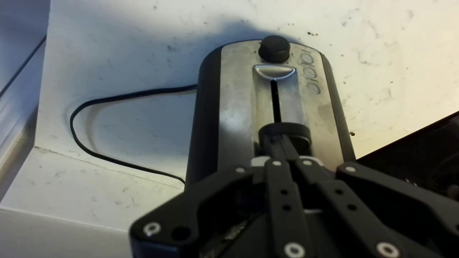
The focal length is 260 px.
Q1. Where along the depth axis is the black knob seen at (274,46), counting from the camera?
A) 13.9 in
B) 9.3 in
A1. B

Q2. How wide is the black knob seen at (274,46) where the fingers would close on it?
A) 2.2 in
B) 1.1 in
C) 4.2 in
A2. B

